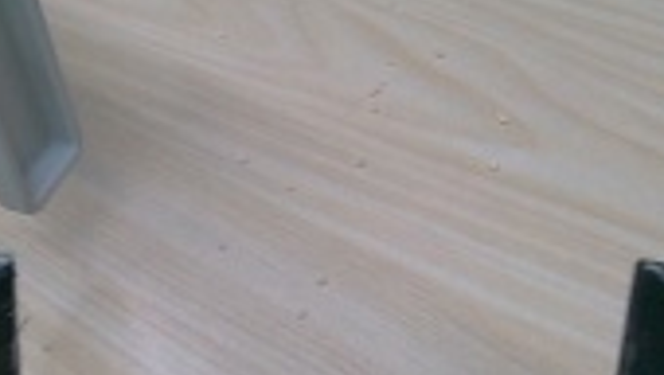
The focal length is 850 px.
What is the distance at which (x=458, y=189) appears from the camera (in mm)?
192

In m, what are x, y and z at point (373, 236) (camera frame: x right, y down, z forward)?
(0.008, 0.011, 0.181)

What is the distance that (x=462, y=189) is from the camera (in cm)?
19.2

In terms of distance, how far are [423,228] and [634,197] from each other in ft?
0.155

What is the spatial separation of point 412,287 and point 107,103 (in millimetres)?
91

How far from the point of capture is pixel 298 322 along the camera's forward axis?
0.164 metres

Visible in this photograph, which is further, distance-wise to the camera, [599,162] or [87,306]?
[599,162]

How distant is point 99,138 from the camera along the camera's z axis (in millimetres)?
200

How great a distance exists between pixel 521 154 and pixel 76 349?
109mm

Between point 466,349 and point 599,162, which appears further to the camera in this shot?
point 599,162

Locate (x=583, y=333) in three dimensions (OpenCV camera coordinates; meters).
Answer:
(0.047, 0.028, 0.166)

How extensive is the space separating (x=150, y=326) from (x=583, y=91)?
123 millimetres

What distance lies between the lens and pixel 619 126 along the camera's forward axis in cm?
20.9

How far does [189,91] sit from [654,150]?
11.1cm

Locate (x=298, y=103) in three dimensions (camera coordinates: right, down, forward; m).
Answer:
(-0.009, -0.020, 0.212)

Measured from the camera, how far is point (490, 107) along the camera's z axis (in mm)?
213

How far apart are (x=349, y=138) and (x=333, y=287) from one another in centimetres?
4.5

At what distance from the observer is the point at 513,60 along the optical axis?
0.227m

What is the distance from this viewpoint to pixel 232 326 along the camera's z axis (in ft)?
0.533

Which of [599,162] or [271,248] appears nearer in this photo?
[271,248]

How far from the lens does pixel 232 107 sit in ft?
0.689
